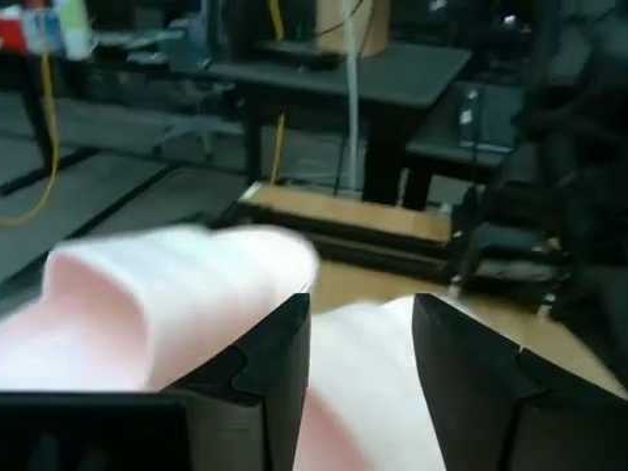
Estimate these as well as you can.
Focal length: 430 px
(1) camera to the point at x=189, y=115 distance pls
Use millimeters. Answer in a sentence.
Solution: The camera is separated from the point at x=189, y=115 by 3246 millimeters.
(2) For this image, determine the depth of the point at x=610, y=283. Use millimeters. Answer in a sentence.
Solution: Seen from the camera, the point at x=610, y=283 lies at a depth of 234 millimeters.
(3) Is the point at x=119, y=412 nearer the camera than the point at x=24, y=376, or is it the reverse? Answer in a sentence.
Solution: Of the two, the point at x=119, y=412 and the point at x=24, y=376, the one nearest the camera is the point at x=119, y=412.
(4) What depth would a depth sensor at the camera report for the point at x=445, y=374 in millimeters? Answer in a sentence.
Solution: The point at x=445, y=374 has a depth from the camera of 84 millimeters.
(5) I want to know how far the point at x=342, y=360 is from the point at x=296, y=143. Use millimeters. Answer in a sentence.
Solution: Measured in 3D, the distance from the point at x=342, y=360 to the point at x=296, y=143 is 2880 millimeters.
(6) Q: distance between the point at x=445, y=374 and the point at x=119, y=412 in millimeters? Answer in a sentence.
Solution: In the real scene, the point at x=445, y=374 and the point at x=119, y=412 are separated by 66 millimeters, point to point.
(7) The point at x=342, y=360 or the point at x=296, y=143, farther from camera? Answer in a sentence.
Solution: Of the pair the point at x=342, y=360 and the point at x=296, y=143, the one farther out is the point at x=296, y=143.
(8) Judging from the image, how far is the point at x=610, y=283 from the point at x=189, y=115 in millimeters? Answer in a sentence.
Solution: The point at x=610, y=283 and the point at x=189, y=115 sit about 3346 millimeters from each other.
